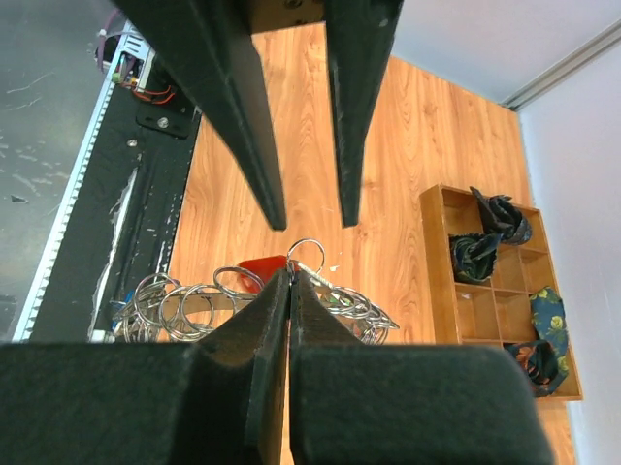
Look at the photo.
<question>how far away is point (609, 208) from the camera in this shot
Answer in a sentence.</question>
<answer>I'd estimate 698 mm.</answer>
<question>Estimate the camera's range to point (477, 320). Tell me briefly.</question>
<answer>628 mm or so.</answer>
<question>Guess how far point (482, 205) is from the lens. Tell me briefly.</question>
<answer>Somewhere near 627 mm.</answer>
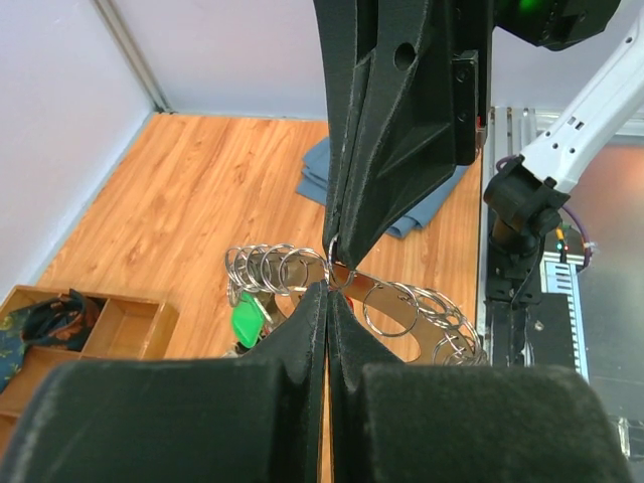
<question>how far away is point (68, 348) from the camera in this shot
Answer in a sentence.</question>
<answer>I'd estimate 528 mm.</answer>
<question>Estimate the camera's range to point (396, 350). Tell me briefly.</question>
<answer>517 mm or so.</answer>
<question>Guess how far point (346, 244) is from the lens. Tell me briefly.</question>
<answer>Somewhere near 150 mm.</answer>
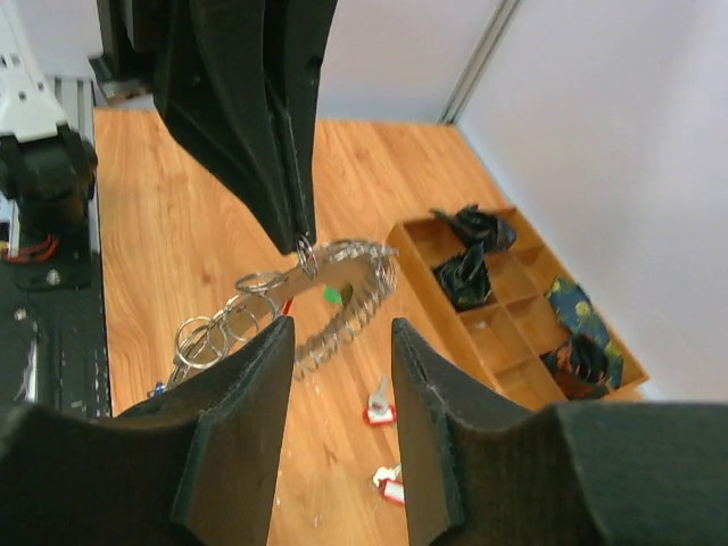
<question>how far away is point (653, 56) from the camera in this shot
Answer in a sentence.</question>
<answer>I'd estimate 639 mm.</answer>
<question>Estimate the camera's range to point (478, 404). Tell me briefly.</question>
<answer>77 mm or so.</answer>
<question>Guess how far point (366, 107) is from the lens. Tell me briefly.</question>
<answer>Somewhere near 947 mm.</answer>
